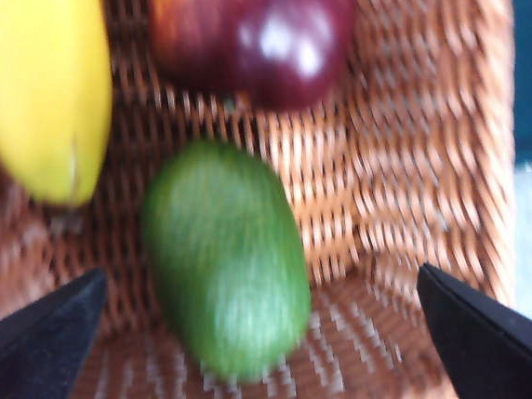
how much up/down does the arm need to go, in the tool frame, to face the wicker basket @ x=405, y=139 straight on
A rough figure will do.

Estimate: 3 cm up.

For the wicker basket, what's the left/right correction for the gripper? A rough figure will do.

5 cm right to line up with the wicker basket.

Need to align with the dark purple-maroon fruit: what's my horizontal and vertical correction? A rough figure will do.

Translate 0 cm left and 7 cm up.

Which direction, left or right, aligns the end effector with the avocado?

Hmm, left.

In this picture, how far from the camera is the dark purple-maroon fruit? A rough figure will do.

About 11 cm from the camera.

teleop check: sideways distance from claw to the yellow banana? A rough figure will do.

Roughly 6 cm left for the yellow banana.

